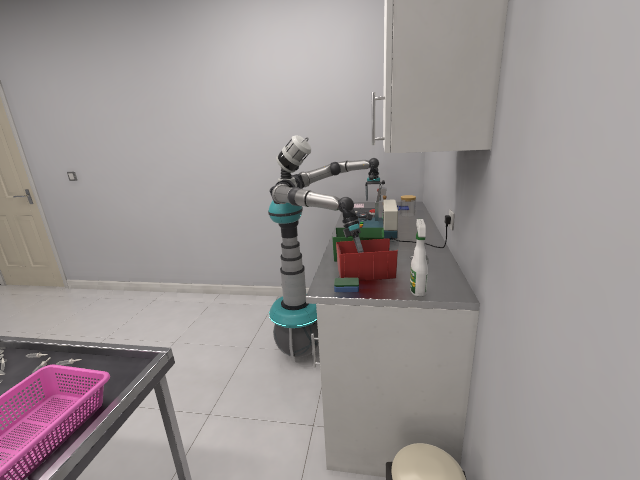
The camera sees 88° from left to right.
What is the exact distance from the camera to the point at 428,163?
7.705 ft

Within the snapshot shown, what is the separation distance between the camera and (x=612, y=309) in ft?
1.642

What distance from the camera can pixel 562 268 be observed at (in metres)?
0.637

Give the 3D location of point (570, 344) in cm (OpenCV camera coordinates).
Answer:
(46.4, 19.4, 60.9)

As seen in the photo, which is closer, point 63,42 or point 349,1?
point 349,1

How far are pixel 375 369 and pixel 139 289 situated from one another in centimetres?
296.4

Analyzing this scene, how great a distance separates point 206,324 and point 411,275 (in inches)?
82.41

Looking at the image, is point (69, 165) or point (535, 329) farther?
point (69, 165)

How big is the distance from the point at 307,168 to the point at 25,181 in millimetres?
2827

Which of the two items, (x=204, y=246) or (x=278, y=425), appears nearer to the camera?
(x=278, y=425)

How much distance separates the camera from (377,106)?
97.22 inches

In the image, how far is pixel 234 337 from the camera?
100.72 inches

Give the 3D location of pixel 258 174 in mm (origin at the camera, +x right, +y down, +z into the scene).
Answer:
(-524, -558, 2798)

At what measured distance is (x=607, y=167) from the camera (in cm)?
51.3

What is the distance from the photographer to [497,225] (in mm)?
984

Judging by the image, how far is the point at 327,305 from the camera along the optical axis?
4.075ft

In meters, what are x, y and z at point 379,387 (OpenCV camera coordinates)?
(0.241, 0.596, 1.328)

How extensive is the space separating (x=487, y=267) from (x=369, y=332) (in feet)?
1.571

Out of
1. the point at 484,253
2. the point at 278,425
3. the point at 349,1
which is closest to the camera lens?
the point at 484,253

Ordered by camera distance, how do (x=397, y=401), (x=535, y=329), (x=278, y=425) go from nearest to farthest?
(x=535, y=329)
(x=397, y=401)
(x=278, y=425)

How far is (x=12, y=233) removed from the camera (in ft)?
11.350

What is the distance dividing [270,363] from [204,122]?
1983 mm

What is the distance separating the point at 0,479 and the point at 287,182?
1.502 meters
